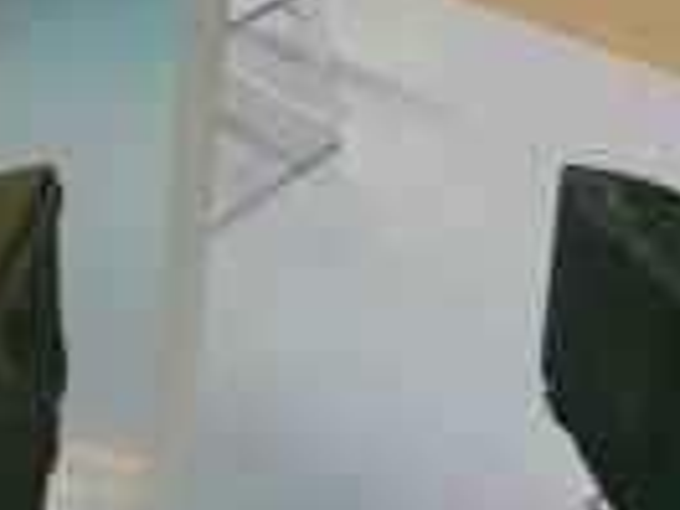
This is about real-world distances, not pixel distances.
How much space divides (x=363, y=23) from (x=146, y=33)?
1.163ft

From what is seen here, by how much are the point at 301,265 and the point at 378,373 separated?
56 mm

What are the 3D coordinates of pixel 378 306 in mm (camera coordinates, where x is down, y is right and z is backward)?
(16, 11, -359)

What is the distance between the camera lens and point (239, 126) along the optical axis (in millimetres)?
437

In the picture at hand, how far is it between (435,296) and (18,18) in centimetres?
23.0

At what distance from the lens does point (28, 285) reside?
0.278 ft

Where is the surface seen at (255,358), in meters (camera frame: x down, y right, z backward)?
(0.031, -0.027, -0.348)

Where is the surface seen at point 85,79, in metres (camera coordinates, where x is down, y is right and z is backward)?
(-0.023, -0.034, -0.146)

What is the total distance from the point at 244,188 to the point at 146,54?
26.6cm

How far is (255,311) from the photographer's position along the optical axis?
0.363 meters

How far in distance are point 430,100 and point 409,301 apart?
0.364ft

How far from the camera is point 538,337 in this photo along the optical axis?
1.120ft

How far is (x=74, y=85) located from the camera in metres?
0.147

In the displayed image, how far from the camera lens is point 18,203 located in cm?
9.0

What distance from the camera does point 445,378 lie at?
33.4cm

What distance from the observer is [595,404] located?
0.094m

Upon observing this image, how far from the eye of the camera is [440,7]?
1.602 ft

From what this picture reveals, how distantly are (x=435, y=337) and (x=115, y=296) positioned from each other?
0.652ft
